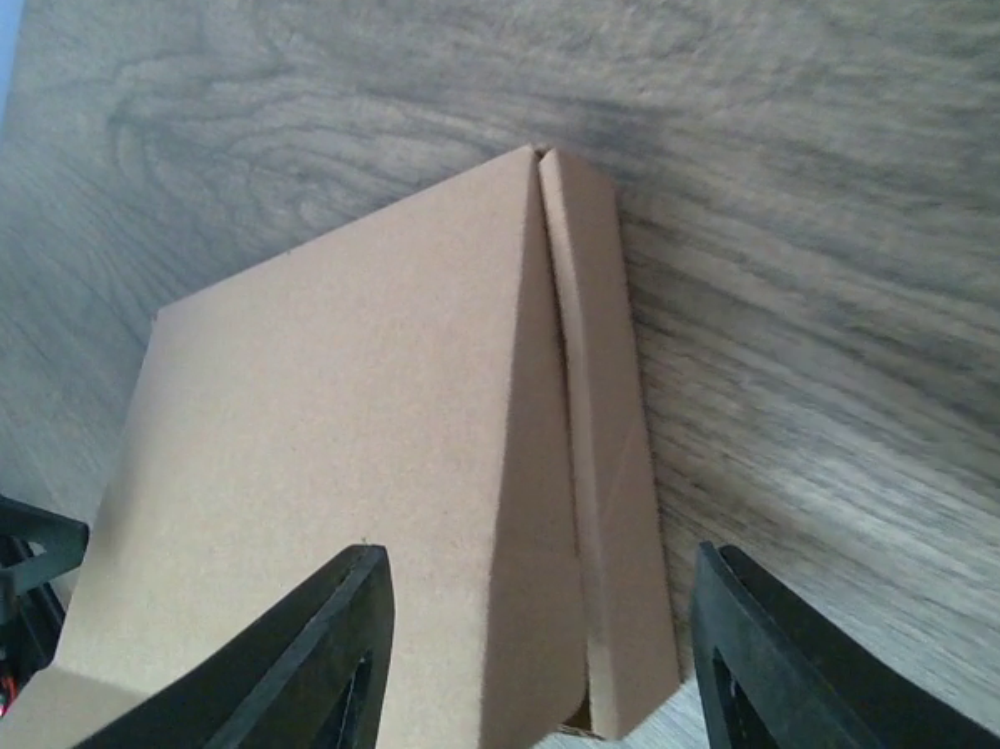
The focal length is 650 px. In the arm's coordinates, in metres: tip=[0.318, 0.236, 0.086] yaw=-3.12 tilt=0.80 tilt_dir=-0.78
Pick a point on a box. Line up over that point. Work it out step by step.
Box: pixel (413, 386)
Where the gripper would land: (723, 519)
Offset right in the image: about -0.054 m
Offset up in the image: about 0.031 m
Image right, in the arm's axes = (cos(yaw), sin(yaw)) = (cos(-3.12), sin(-3.12)) = (-1.000, -0.022)
Image up, in the arm's axes = (-sin(yaw), cos(yaw)) = (0.022, -1.000)
Move = offset right * image right + offset up * image up = -0.054 * (-1.000, -0.022) + 0.031 * (0.022, -1.000) = (0.055, -0.030) m
Goal = tip + move = (0.318, 0.236) + (0.055, -0.030) = (0.373, 0.206) m
Distance to move = sqrt(0.055^2 + (-0.030)^2) = 0.063 m
Lined up before moving (within 0.02 m)? 0.063 >= 0.02, so no
